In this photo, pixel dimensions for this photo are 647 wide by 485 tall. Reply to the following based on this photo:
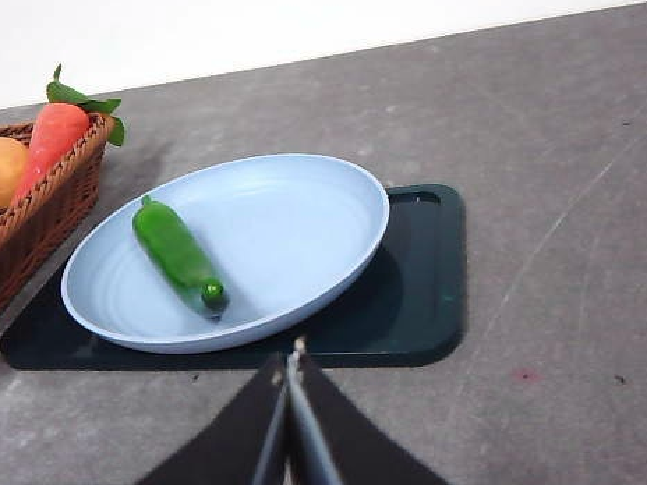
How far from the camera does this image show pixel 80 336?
1.179ft

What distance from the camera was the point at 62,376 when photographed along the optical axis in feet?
1.11

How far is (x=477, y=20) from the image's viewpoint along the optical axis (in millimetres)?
688

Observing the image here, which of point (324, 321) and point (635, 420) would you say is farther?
point (324, 321)

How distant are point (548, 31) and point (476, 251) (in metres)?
0.38

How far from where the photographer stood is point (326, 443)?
0.09 m

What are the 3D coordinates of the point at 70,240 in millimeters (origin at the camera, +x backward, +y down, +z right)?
(-471, -2, -193)

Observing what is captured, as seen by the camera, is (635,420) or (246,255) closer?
(635,420)

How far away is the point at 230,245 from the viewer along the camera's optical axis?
1.308ft

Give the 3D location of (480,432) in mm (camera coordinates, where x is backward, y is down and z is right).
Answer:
(-259, 77, 63)

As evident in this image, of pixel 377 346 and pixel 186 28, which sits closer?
pixel 377 346

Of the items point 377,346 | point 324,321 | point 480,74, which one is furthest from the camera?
point 480,74

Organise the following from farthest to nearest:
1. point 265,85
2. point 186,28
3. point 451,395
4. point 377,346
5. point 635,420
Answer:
point 186,28 → point 265,85 → point 377,346 → point 451,395 → point 635,420

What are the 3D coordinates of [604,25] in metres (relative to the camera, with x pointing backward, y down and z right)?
(-0.618, -0.206, 0.266)

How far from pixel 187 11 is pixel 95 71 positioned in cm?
14.9

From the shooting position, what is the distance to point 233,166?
0.45m

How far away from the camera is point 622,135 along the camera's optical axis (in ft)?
1.43

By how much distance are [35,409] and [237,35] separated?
20.74 inches

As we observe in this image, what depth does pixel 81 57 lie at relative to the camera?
2.523 feet

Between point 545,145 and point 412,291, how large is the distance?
0.18 m

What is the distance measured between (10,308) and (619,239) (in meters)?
0.37

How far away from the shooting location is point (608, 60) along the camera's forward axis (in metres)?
0.55

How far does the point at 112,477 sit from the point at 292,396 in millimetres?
201
